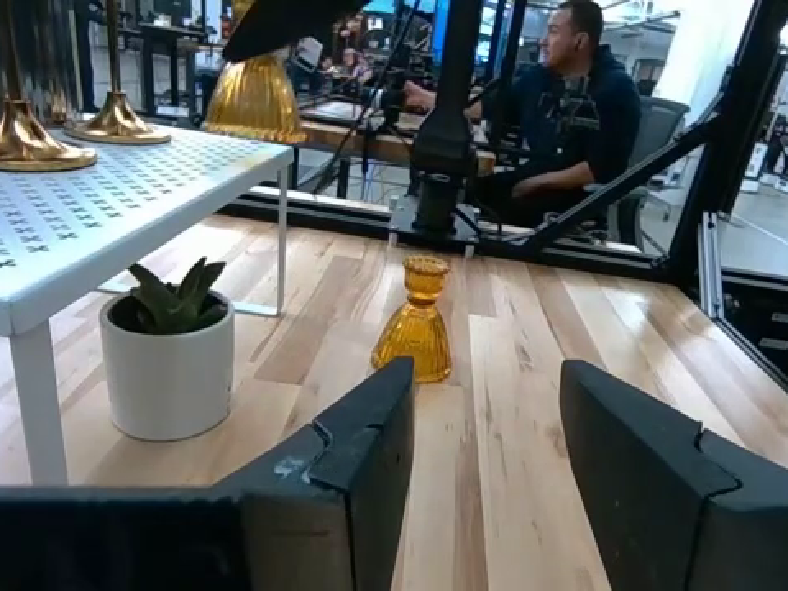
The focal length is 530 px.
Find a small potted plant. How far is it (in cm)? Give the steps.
Location: (166, 322)
Opposite edges: (163, 283), (178, 439)
Span in pixels = √((178 − 163)² + (439 − 283)²) = 157 px
Real span ≈ 9.8 cm
Depth = focal length × real span / span in pixels = 530 × 9.8 / 157 = 33.1 cm
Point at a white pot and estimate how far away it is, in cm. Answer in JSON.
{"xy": [169, 370], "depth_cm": 31.6}
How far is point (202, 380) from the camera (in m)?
0.329
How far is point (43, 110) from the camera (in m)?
0.362
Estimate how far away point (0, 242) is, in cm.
20.2
